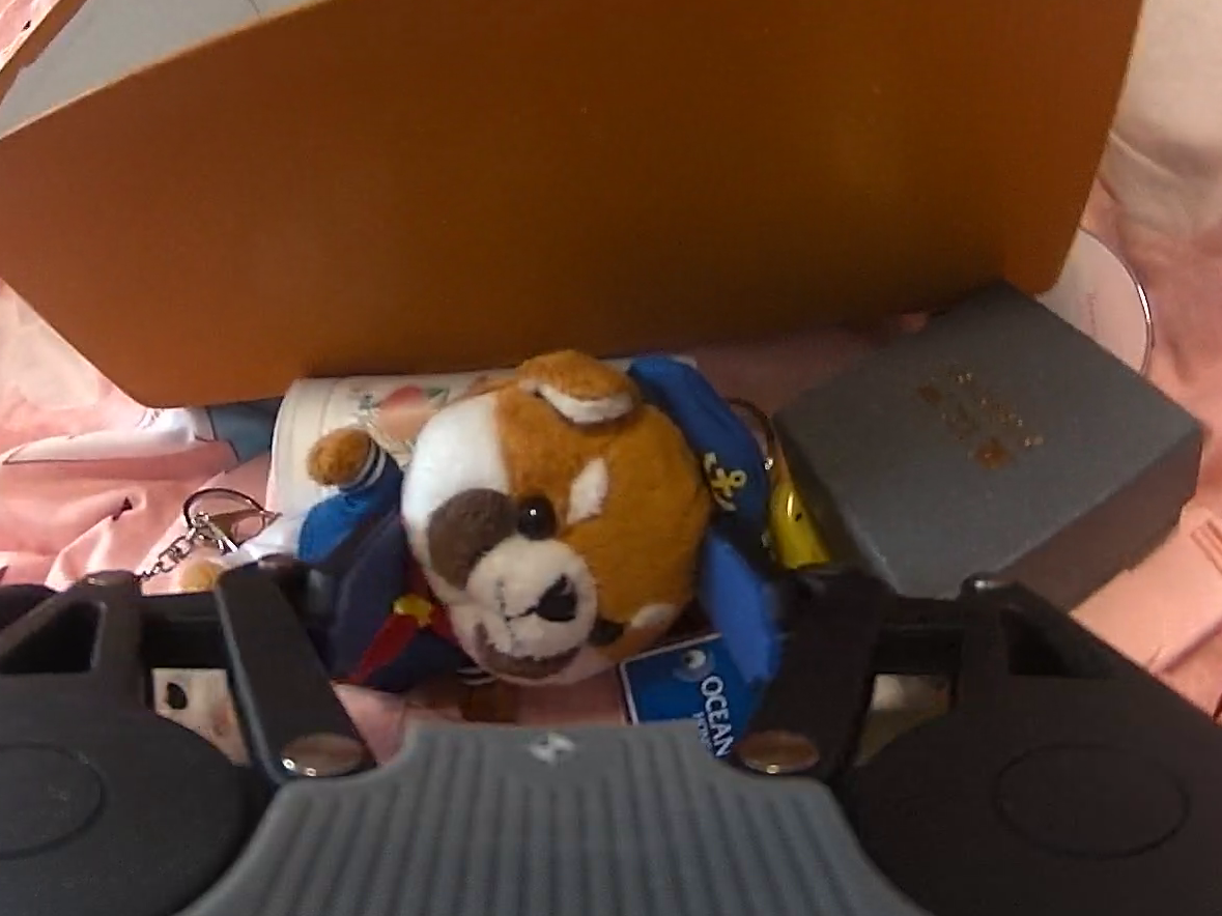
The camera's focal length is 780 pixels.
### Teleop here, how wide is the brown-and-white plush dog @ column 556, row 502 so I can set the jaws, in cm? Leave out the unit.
5.2

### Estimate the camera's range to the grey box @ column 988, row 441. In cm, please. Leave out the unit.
14.0

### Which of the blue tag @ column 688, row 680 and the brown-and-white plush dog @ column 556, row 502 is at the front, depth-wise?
brown-and-white plush dog

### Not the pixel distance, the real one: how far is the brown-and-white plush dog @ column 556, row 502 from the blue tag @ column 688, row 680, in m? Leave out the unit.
0.071

